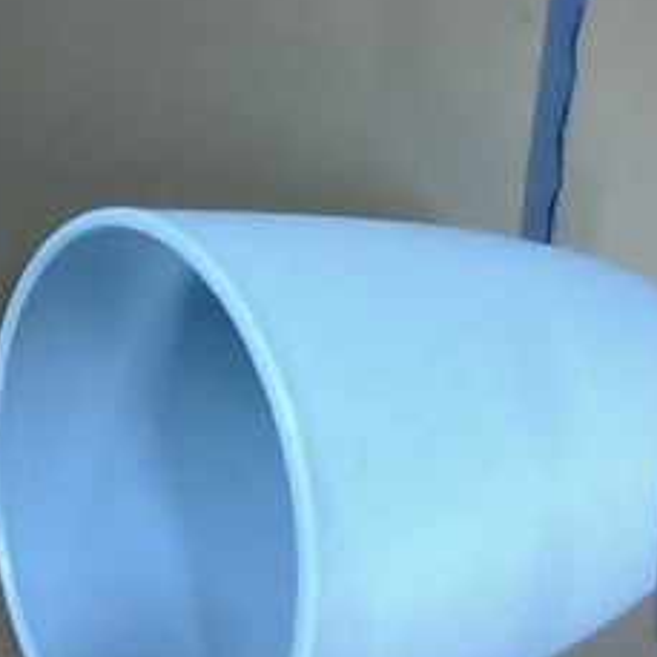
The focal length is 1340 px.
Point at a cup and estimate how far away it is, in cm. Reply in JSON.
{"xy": [325, 471], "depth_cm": 15.2}
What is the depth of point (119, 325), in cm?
21.3
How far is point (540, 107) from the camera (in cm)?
25.8
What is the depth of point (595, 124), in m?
0.265
